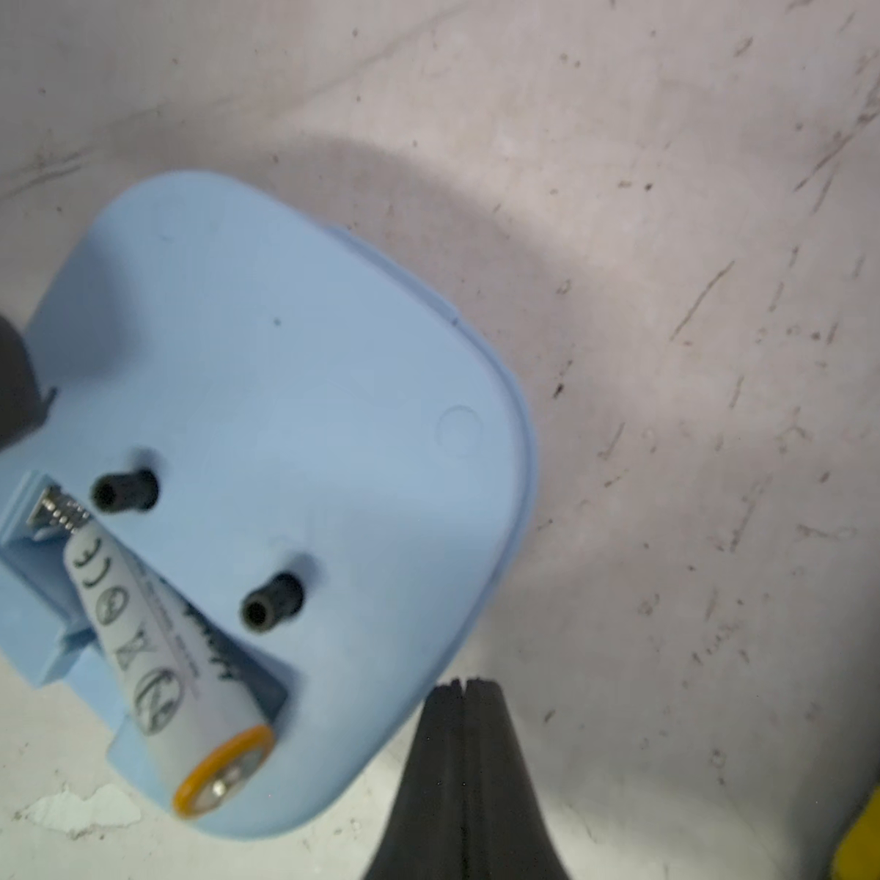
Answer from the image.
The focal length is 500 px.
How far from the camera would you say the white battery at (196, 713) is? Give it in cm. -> 7.1 centimetres.
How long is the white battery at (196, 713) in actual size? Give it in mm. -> 40 millimetres.
